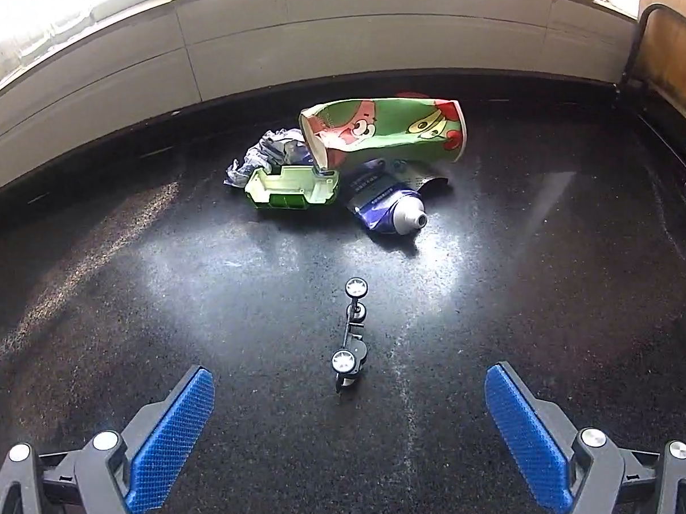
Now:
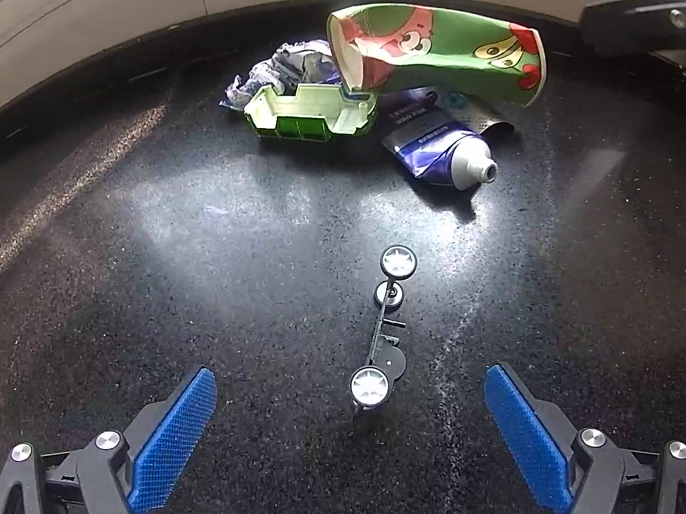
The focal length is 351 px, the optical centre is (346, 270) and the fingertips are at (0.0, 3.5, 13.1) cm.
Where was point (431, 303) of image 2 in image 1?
[385, 314]
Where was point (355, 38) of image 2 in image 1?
[320, 131]
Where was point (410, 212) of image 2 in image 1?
[368, 254]
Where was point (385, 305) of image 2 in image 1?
[353, 318]
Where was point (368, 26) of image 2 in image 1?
[329, 120]
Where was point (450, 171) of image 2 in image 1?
[393, 223]
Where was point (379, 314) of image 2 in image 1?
[347, 323]
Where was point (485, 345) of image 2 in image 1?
[425, 339]
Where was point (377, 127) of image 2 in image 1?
[341, 196]
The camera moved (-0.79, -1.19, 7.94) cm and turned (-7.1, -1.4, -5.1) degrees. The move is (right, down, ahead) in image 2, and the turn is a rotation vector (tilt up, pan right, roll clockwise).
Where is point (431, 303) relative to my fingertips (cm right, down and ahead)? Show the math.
Same point in image 1: (385, 314)
Lens distortion: small
With the camera's turn undone = (385, 314) rotated by (7.1, 1.4, 5.1) degrees = (391, 274)
Disparity in x = 391 - 431 = -40 px
Pixels from centre = 391 - 346 = 45 px
Depth = (focal length * move right - pixels from centre * move ahead) / disparity = (351 * (-0.79) - 45 * 7.94) / (-40) = (-277.29 - 357.3) / (-40) = -634.59 / (-40) = 15.9 cm
Right of the camera = (x - centre x) * depth / focal length = (431 - 346) * 15.9 / 351 = 3.9 cm
Down from the camera = (y - centre y) * depth / focal length = (303 - 270) * 15.9 / 351 = 1.5 cm
From the fingertips = (right, down, depth) - fingertips = (3.9, 1.5, 15.9) - (0.0, 3.5, 13.1) = (3.9, -2.0, 2.8) cm
Would closing now pinch that exact spot? no
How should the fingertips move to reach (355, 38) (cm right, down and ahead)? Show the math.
Same point in image 1: (320, 131)
Lens distortion: too large to triangulate
Estimated depth: about 16.1 cm
Right of the camera: about 0.5 cm
Down from the camera: about -12.7 cm
From the fingertips = (right, down, depth) - fingertips = (0.5, -12.7, 16.1) - (0.0, 3.5, 13.1) = (0.5, -16.2, 3.0) cm
Would closing now pinch that exact spot? no
